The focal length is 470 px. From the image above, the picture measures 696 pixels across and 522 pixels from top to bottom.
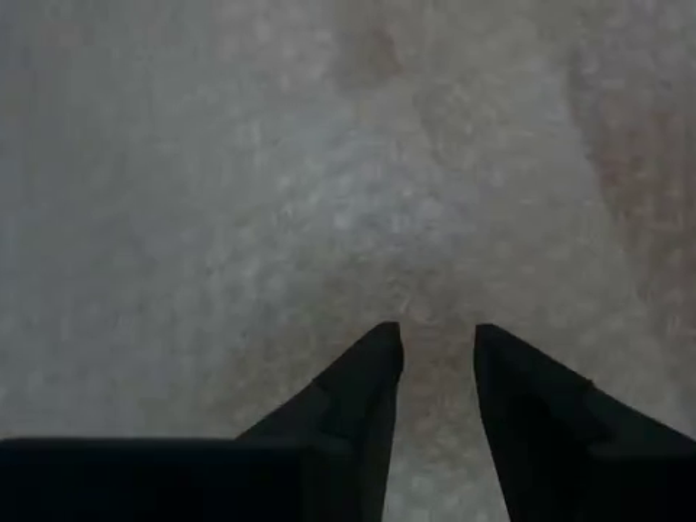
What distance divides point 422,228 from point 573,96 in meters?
0.07

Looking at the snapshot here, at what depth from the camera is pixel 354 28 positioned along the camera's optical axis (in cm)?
15.2

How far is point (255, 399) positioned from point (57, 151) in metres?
0.10

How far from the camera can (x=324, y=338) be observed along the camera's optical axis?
0.467 ft

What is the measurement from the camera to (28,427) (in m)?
0.15

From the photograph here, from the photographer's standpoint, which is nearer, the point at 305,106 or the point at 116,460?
the point at 116,460

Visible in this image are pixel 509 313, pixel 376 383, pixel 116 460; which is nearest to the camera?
pixel 116 460

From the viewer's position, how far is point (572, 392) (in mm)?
68

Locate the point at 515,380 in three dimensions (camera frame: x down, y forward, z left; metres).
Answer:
(0.020, 0.077, -0.028)

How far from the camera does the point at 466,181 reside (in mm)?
144

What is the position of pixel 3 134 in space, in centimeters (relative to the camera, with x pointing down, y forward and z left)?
(-4.1, 16.0, 11.0)

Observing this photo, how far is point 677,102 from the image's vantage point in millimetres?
140

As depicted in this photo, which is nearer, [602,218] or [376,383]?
[376,383]

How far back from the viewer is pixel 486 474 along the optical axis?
134mm

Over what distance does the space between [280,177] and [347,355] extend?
0.262ft

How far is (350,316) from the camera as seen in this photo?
0.14 metres

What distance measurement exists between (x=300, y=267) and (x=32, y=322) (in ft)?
0.28

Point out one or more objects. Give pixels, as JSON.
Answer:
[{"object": "pale bubbled film", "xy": [358, 173]}]
